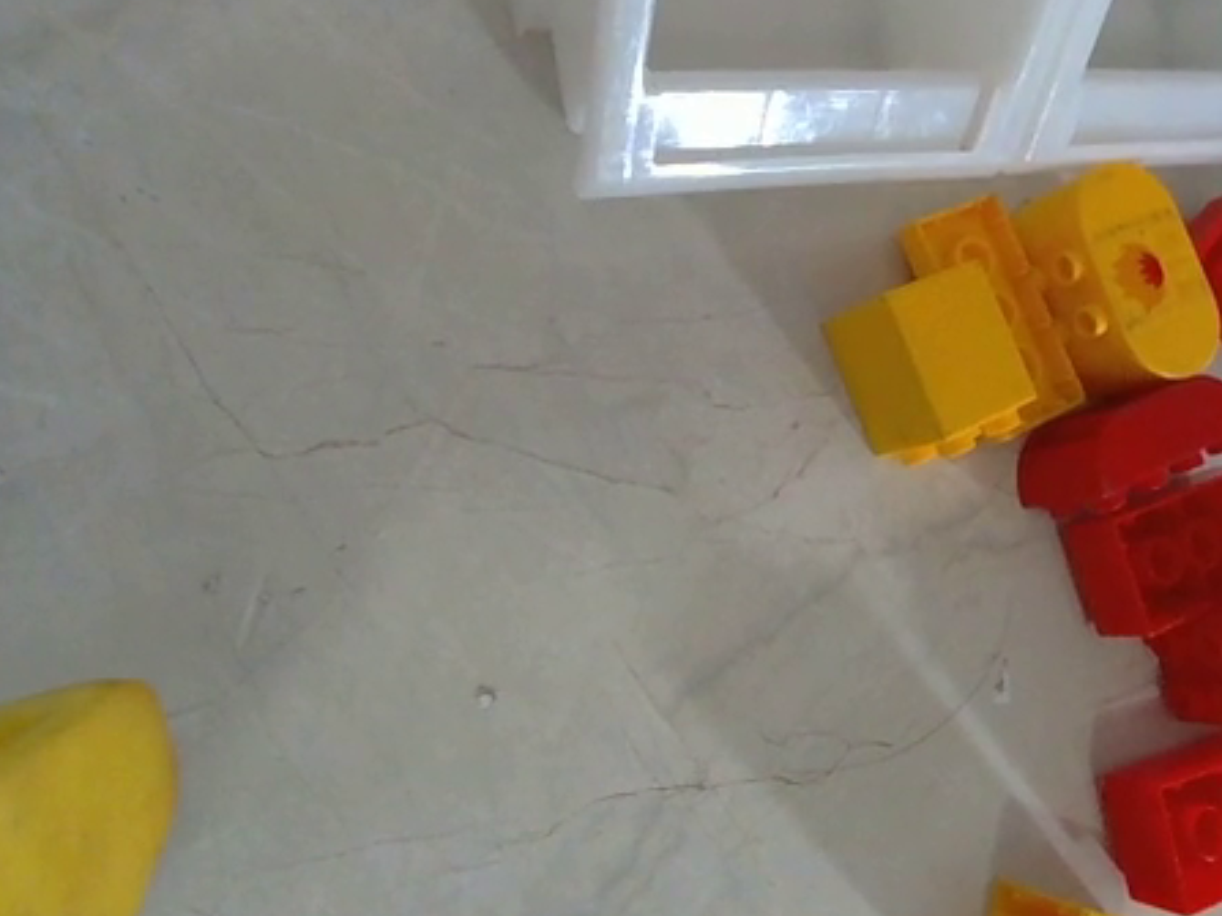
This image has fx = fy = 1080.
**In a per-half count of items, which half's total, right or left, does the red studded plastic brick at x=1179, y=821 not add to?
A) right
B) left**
B

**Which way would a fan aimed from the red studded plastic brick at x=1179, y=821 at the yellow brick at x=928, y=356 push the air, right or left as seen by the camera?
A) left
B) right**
A

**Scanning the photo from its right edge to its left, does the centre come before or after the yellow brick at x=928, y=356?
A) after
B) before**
A

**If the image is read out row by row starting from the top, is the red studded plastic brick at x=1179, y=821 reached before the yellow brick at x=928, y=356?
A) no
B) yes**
A

